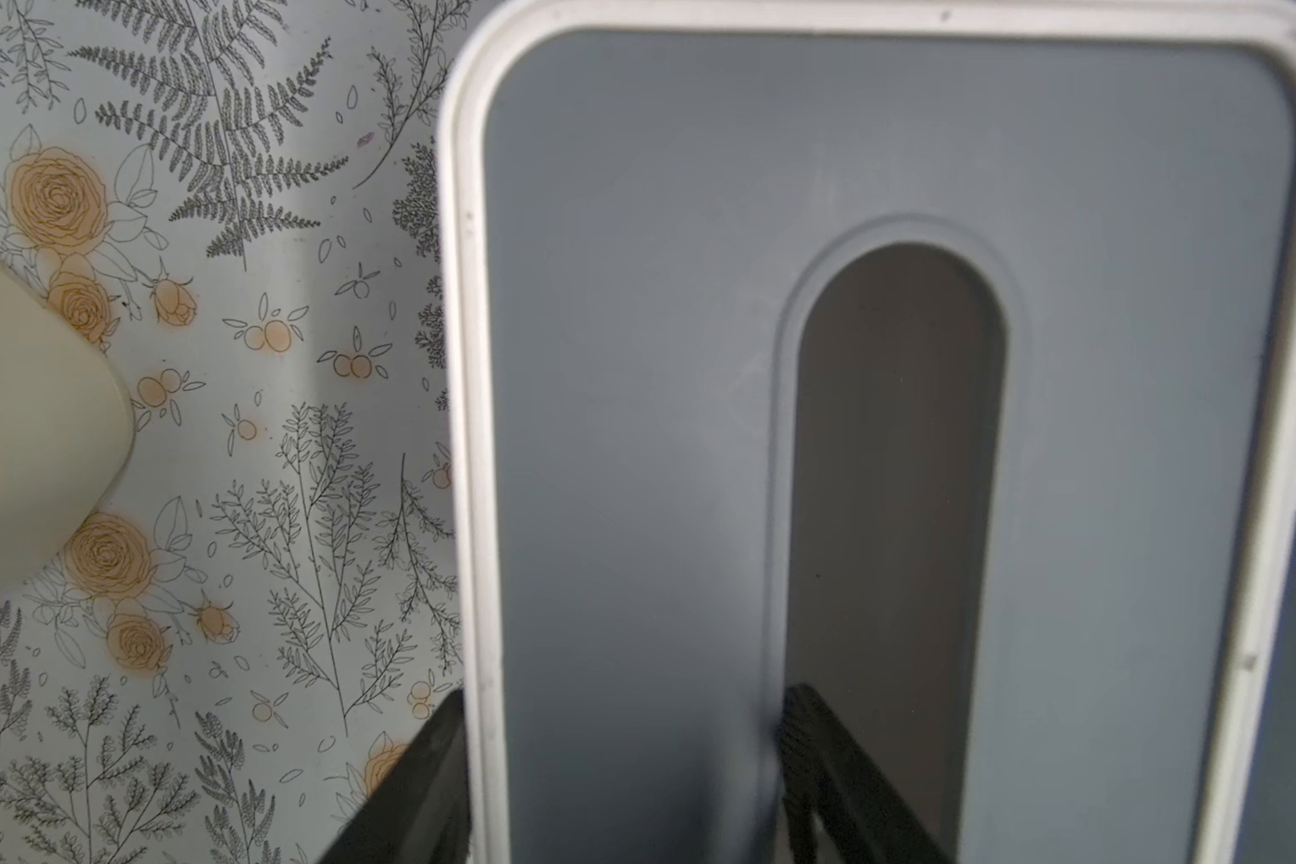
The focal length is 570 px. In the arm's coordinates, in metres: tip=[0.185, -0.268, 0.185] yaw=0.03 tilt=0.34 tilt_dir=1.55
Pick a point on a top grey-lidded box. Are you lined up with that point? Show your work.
Top grey-lidded box: at (696, 139)
Spot straight below the gripper: (623, 711)
Error right in the picture ≈ 0.008 m
Error up in the picture ≈ 0.082 m
Picture right, in the arm's axes = (cos(yaw), sin(yaw)) = (cos(0.03), sin(0.03)) = (1.000, 0.030)
Picture up, in the arm's axes = (-sin(yaw), cos(yaw)) = (-0.030, 1.000)
Move = error right × picture right + error up × picture up = 0.008 × (1.000, 0.030) + 0.082 × (-0.030, 1.000) = (0.006, 0.082) m
Target = tip + move = (0.185, -0.268) + (0.006, 0.082) = (0.191, -0.186) m
Distance to move = √(0.006² + 0.082²) = 0.082 m
Lined up (within 0.02 m)? 0.082 ≥ 0.02, so no
